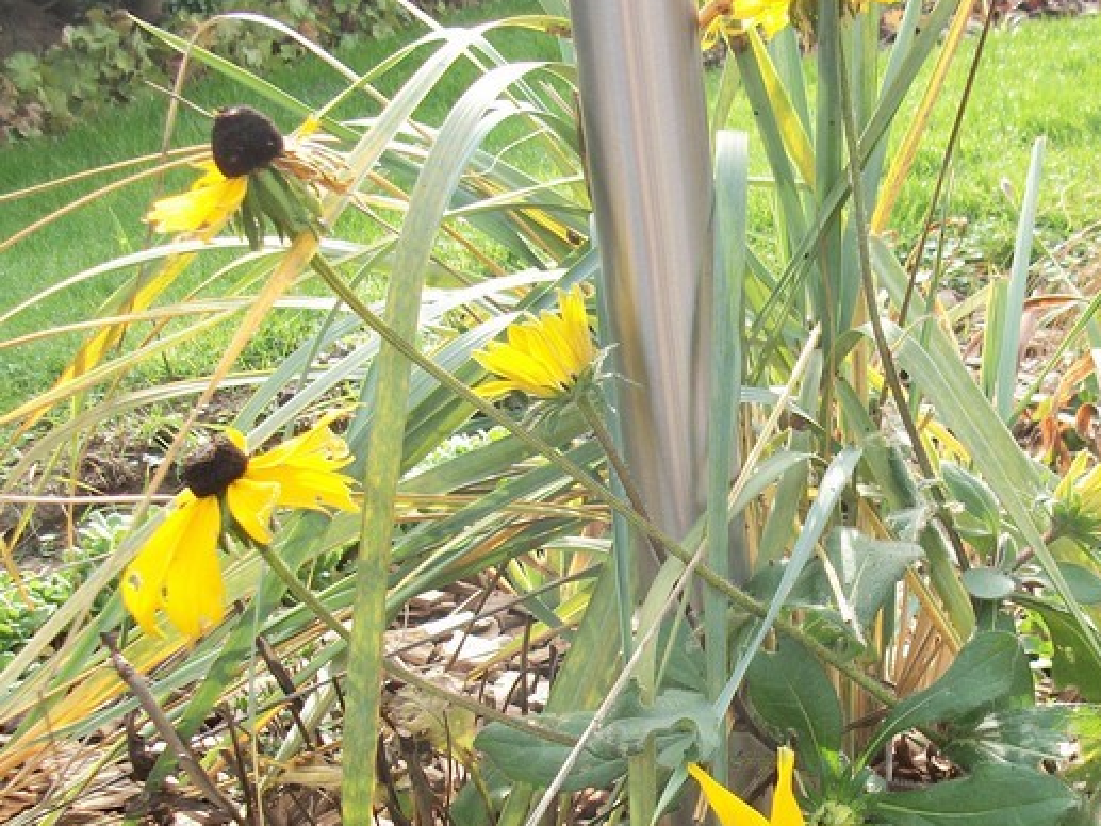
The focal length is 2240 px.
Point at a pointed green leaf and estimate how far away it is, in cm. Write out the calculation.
Location: (980, 812)
Edges: (878, 818), (1074, 803)
Size in the image = √((1074 − 878)² + (818 − 803)²) = 197 px
True size ≈ 6.9 cm
Distance from the camera = focal length × true size / size in the image = 2240 × 6.9 / 197 = 78.5 cm
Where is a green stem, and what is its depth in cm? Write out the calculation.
Location: (601, 492)
Edges: (311, 267), (891, 705)
Size in the image = √((891 − 311)² + (705 − 267)²) = 727 px
True size ≈ 25.8 cm
Distance from the camera = focal length × true size / size in the image = 2240 × 25.8 / 727 = 79.5 cm
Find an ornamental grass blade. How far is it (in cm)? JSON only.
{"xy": [386, 499], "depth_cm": 76.0}
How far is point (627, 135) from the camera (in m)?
0.82
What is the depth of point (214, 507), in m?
0.74
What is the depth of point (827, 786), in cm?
81.3
